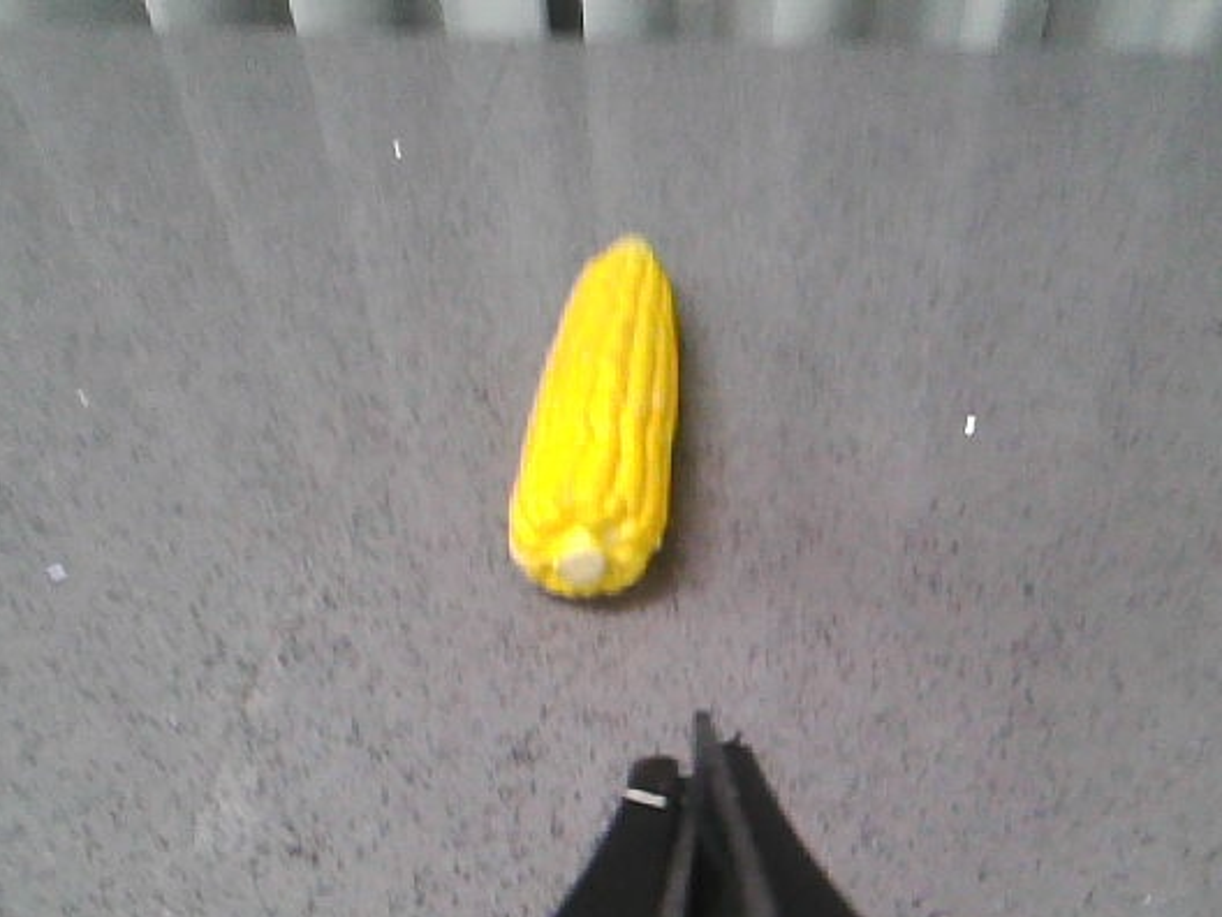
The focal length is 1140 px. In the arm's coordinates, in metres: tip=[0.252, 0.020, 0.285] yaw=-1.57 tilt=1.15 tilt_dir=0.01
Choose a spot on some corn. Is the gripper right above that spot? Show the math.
Corn: at (589, 499)
Going straight down, the gripper lands: below the image
Error right in the image ~ -0.035 m
Error up in the image ~ 0.182 m
Image right, in the arm's axes = (cos(yaw), sin(yaw)) = (cos(-1.57), sin(-1.57)) = (0.001, -1.000)
Image up, in the arm's axes = (-sin(yaw), cos(yaw)) = (1.000, 0.001)
Move = error right * image right + error up * image up = -0.035 * (0.001, -1.000) + 0.182 * (1.000, 0.001) = (0.182, 0.035) m
New position = tip + move = (0.252, 0.020) + (0.182, 0.035) = (0.434, 0.055) m
Length of the move = sqrt(0.182**2 + 0.035**2) = 0.185 m
Lined up (within 0.02 m)? 0.185 >= 0.02, so no
